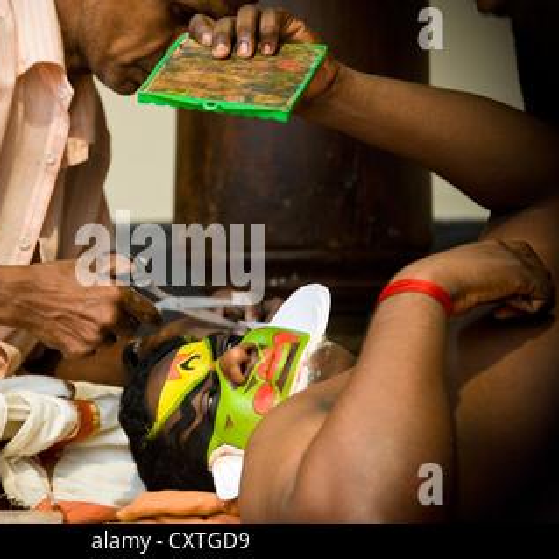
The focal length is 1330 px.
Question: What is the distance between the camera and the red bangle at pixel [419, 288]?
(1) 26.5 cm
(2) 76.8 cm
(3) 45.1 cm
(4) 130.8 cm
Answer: (4)

